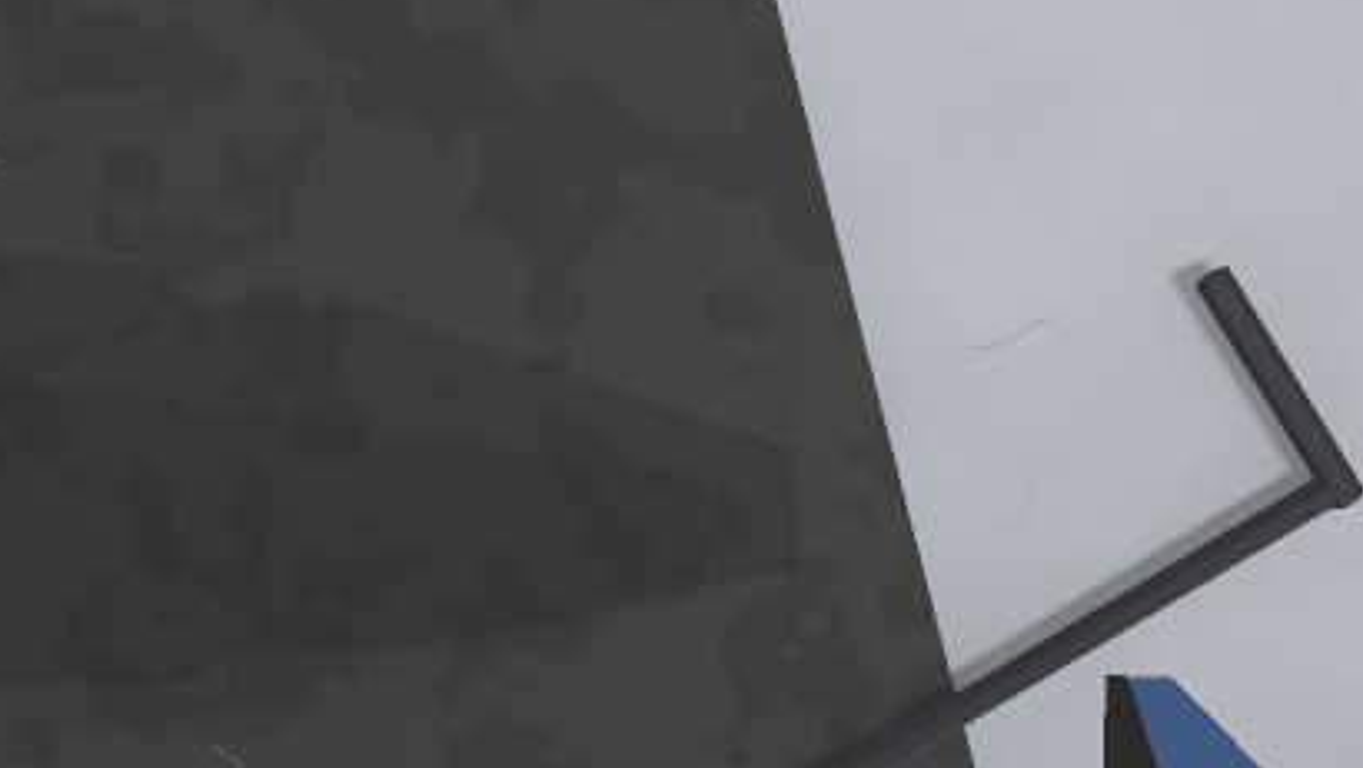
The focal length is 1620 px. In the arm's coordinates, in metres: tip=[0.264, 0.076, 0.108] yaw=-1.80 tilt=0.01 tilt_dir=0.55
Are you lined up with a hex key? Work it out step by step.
Hex key: pixel (1121, 610)
Where the gripper would land: (627, 530)
Gap right in the image ≈ 0.053 m
Gap up in the image ≈ -0.008 m
Image right, in the arm's axes = (cos(yaw), sin(yaw)) = (cos(-1.80), sin(-1.80)) = (-0.227, -0.974)
Image up, in the arm's axes = (-sin(yaw), cos(yaw)) = (0.974, -0.227)
Move = gap right * image right + gap up * image up = 0.053 * (-0.227, -0.974) + (-0.008) * (0.974, -0.227) = (-0.020, -0.050) m
New position = tip + move = (0.264, 0.076) + (-0.020, -0.050) = (0.244, 0.026) m
Length of the move = sqrt((-0.020)^2 + (-0.050)^2) = 0.054 m
Lined up (within 0.02 m)? 0.054 >= 0.02, so no
